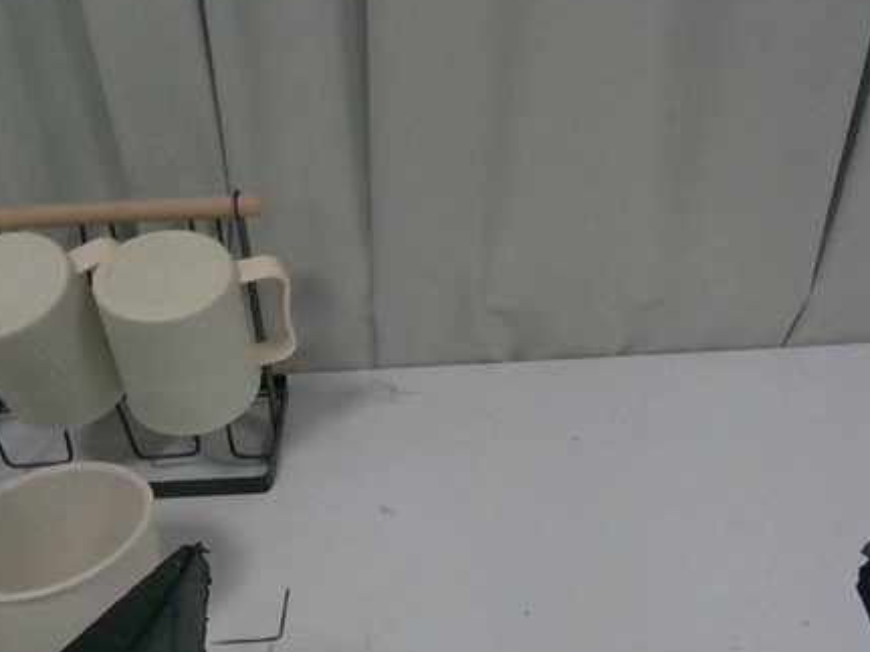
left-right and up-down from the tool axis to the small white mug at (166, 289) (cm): 15.5 to the left / 10.9 down
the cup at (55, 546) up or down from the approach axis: down
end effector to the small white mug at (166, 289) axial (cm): 31.8
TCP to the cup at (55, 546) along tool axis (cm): 24.0
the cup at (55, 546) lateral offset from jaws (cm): 21.0 to the left
